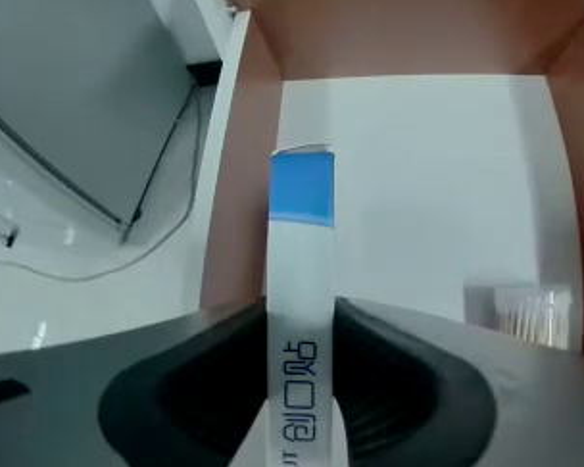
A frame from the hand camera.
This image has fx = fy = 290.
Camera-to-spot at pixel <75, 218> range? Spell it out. twenty inches
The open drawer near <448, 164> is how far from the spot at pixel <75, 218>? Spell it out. twenty-four inches
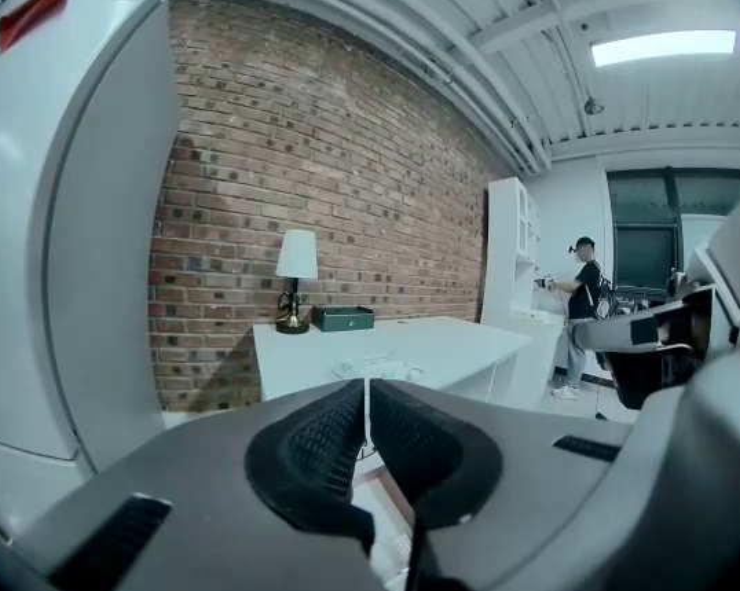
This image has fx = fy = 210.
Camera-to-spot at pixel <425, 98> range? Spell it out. forty-eight inches
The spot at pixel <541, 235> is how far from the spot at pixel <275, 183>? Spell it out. one hundred twenty-six inches
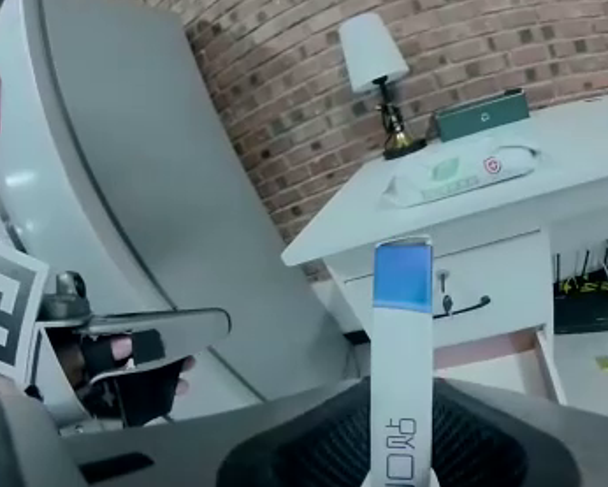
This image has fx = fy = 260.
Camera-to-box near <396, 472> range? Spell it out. three inches
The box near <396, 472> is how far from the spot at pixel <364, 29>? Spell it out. thirty-three inches
